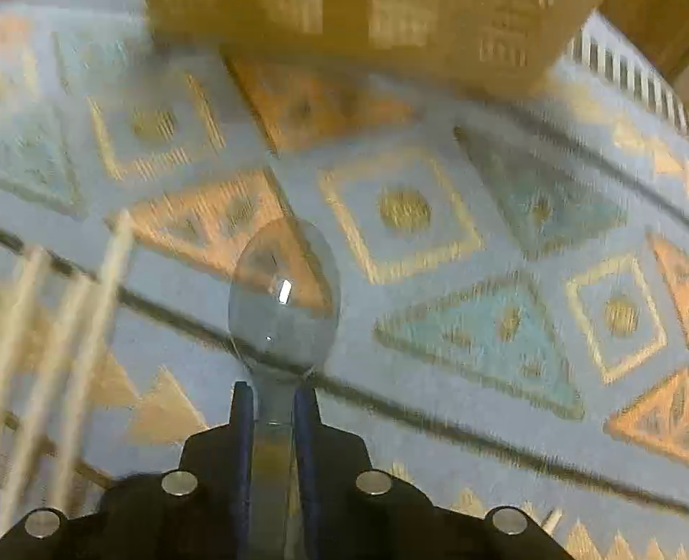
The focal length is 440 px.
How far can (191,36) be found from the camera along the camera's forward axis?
173 mm

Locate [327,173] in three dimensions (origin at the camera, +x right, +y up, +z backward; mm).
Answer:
(-6, 41, -168)

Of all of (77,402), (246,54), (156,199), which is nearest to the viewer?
(77,402)

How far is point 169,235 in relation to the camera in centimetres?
15.5

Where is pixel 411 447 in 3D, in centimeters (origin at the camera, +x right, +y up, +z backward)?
(2.5, -5.8, -14.6)

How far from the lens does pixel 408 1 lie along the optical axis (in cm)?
13.9

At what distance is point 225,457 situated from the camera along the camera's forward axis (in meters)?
0.082

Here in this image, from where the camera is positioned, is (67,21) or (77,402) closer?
(77,402)

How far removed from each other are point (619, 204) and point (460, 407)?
0.126 m

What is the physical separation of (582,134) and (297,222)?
0.148 meters

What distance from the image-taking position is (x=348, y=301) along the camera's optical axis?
0.156 meters

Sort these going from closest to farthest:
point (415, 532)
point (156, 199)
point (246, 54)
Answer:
point (415, 532) → point (156, 199) → point (246, 54)

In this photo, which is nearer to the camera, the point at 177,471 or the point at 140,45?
the point at 177,471

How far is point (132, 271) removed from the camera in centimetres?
15.0

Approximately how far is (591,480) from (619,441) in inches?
0.84

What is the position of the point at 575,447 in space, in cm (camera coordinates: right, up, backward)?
(9.6, -6.5, -15.2)

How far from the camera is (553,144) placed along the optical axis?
18.4 centimetres

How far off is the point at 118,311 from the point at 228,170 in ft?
0.225

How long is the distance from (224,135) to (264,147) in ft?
0.057

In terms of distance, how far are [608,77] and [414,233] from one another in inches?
6.57

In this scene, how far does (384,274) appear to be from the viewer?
6.31 inches

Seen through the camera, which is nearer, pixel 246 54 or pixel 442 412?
pixel 442 412

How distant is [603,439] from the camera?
15.4cm
